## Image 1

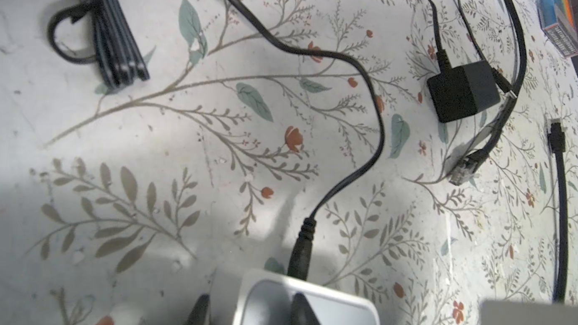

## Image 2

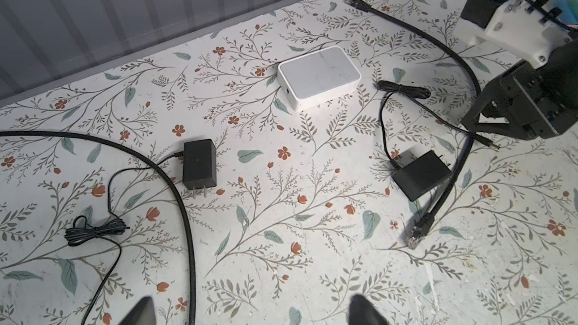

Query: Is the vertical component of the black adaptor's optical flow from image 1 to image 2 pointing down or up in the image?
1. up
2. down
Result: 2
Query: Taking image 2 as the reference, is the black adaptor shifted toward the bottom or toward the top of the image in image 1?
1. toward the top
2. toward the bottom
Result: 1
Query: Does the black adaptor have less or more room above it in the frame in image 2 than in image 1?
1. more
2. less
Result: 1
